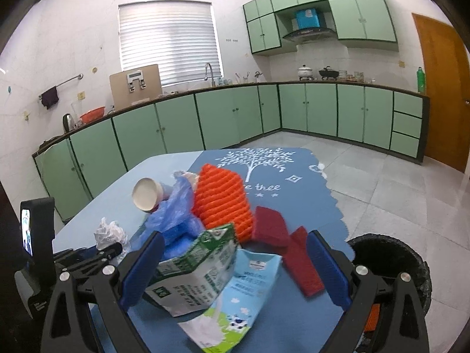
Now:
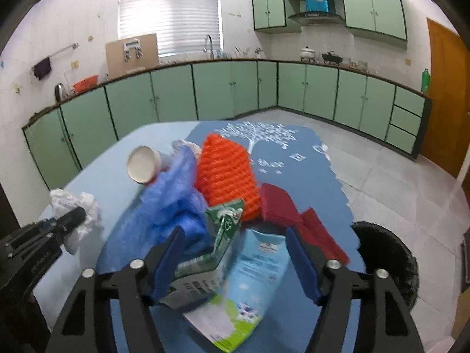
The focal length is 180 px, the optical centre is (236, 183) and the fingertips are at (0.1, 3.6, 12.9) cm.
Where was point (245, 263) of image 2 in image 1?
[237, 280]
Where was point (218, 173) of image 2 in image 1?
[213, 199]
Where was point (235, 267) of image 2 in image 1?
[229, 283]
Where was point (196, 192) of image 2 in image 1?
[193, 217]
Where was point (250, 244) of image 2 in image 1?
[242, 262]
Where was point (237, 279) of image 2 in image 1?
[230, 294]
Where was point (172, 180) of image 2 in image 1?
[171, 207]
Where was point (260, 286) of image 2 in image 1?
[249, 300]
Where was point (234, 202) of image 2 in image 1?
[225, 225]
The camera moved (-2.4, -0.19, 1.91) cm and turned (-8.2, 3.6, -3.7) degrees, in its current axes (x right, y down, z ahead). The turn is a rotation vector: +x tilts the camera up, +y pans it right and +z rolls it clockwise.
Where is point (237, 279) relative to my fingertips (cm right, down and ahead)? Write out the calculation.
Same point in image 1: (230, 294)
Lens distortion: too large to triangulate
Depth by eye: about 14.7 cm
Right of the camera: about 0.1 cm
Down from the camera: about 8.7 cm
From the fingertips = (right, down, depth) - fingertips = (0.1, 8.7, 14.7) - (0.1, 3.6, 12.9) = (0.0, 5.1, 1.8) cm
Would closing now pinch that exact spot? no
